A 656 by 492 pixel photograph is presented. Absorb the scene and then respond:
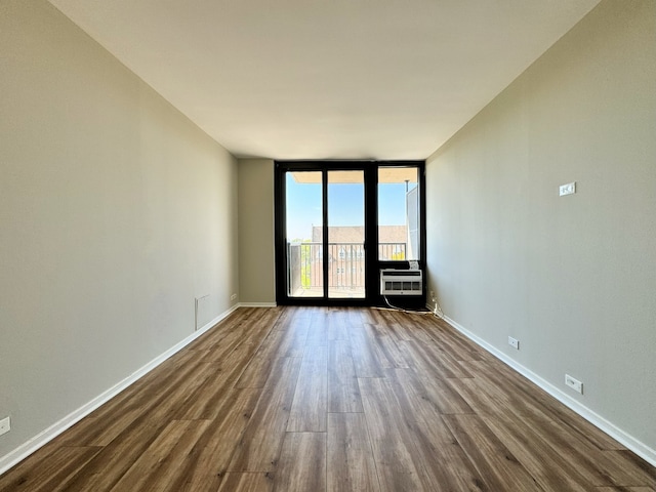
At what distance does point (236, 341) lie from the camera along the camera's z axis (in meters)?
3.38

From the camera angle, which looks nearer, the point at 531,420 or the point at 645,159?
the point at 645,159

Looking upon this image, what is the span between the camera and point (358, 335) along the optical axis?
11.8 ft

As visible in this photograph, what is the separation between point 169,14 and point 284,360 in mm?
2763

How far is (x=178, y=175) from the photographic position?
3221 mm

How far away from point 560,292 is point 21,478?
3265 mm

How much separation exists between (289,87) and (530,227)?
2373mm

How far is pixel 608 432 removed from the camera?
1709 millimetres

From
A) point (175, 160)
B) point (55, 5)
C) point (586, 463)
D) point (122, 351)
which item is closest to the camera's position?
point (586, 463)

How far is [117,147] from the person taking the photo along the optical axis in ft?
7.54

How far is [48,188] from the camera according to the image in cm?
173

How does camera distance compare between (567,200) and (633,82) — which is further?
(567,200)

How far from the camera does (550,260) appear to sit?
2195mm

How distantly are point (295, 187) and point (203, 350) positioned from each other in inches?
128

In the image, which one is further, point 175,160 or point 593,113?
point 175,160

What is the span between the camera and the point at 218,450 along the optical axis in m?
1.60

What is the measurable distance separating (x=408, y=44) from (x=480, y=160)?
1.65 m

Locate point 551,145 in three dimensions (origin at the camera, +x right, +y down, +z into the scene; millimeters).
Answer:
(1634, -737, 2180)

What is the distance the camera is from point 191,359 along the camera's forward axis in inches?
114

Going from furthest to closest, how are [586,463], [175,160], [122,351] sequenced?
[175,160] → [122,351] → [586,463]

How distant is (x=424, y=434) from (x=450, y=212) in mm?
3090

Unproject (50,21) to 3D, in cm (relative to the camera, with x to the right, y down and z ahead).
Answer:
(-163, -132, 175)

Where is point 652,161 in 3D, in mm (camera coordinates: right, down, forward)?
(1625, -424, 1496)
